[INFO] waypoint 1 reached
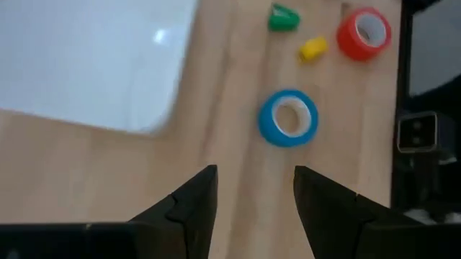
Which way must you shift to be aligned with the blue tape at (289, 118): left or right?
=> right
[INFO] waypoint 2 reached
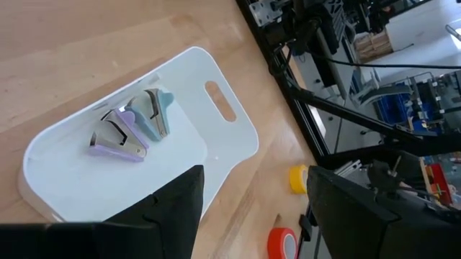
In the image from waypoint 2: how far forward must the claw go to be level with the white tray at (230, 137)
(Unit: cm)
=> 18.3
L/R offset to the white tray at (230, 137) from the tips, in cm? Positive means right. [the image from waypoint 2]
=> -1.3
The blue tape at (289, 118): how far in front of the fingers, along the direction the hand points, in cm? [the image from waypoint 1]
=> 16.5
